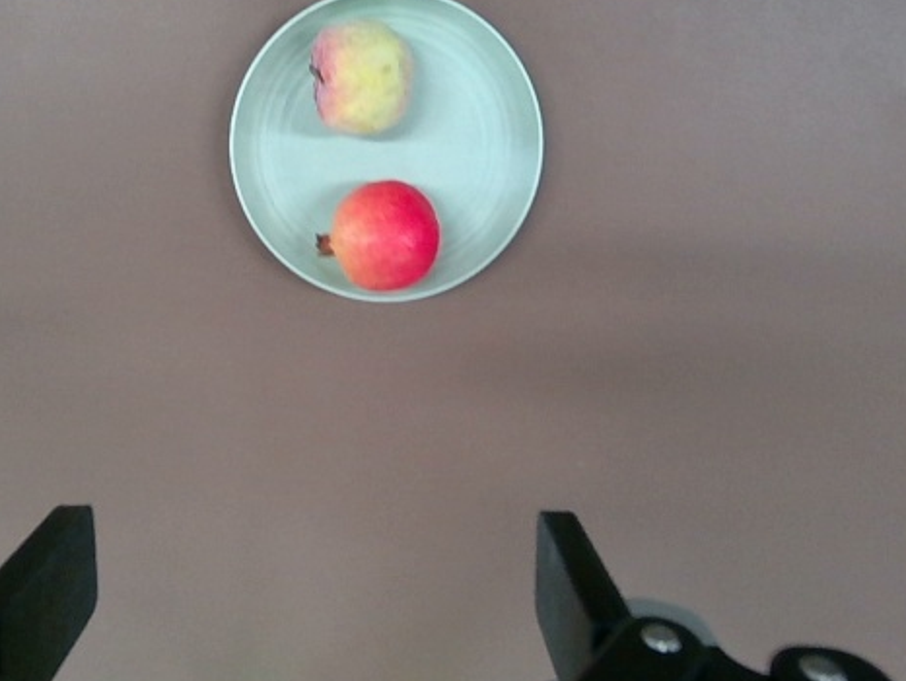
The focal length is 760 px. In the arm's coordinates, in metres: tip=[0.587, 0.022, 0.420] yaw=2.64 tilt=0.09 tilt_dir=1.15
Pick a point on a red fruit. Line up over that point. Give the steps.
Red fruit: at (382, 240)
Where the gripper would land: (347, 229)
Offset right in the picture ~ 0.024 m
Offset up in the picture ~ -0.006 m
Picture right, in the arm's axes = (cos(yaw), sin(yaw)) = (cos(2.64), sin(2.64)) = (-0.877, 0.481)
Picture up, in the arm's axes = (-sin(yaw), cos(yaw)) = (-0.481, -0.877)
Move = offset right * picture right + offset up * picture up = 0.024 * (-0.877, 0.481) + (-0.006) * (-0.481, -0.877) = (-0.018, 0.017) m
New position = tip + move = (0.587, 0.022) + (-0.018, 0.017) = (0.569, 0.039) m
Distance to move = sqrt((-0.018)**2 + 0.017**2) = 0.025 m
Lined up to begin with (within 0.02 m)? 0.025 >= 0.02, so no
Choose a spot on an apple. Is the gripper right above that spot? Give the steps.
Apple: at (360, 57)
Where the gripper would land: (347, 229)
Offset right in the picture ~ 0.011 m
Offset up in the picture ~ 0.115 m
Picture right, in the arm's axes = (cos(yaw), sin(yaw)) = (cos(2.64), sin(2.64)) = (-0.877, 0.481)
Picture up, in the arm's axes = (-sin(yaw), cos(yaw)) = (-0.481, -0.877)
Move = offset right * picture right + offset up * picture up = 0.011 * (-0.877, 0.481) + 0.115 * (-0.481, -0.877) = (-0.065, -0.096) m
New position = tip + move = (0.587, 0.022) + (-0.065, -0.096) = (0.522, -0.074) m
Distance to move = sqrt((-0.065)**2 + (-0.096)**2) = 0.116 m
Lined up (within 0.02 m)? 0.116 >= 0.02, so no
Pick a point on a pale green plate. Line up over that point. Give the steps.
Pale green plate: at (469, 143)
Where the gripper would land: (347, 229)
Offset right in the picture ~ 0.092 m
Offset up in the picture ~ 0.055 m
Picture right, in the arm's axes = (cos(yaw), sin(yaw)) = (cos(2.64), sin(2.64)) = (-0.877, 0.481)
Picture up, in the arm's axes = (-sin(yaw), cos(yaw)) = (-0.481, -0.877)
Move = offset right * picture right + offset up * picture up = 0.092 * (-0.877, 0.481) + 0.055 * (-0.481, -0.877) = (-0.107, -0.004) m
New position = tip + move = (0.587, 0.022) + (-0.107, -0.004) = (0.480, 0.018) m
Distance to move = sqrt((-0.107)**2 + (-0.004)**2) = 0.107 m
Lined up to begin with (within 0.02 m)? 0.107 >= 0.02, so no
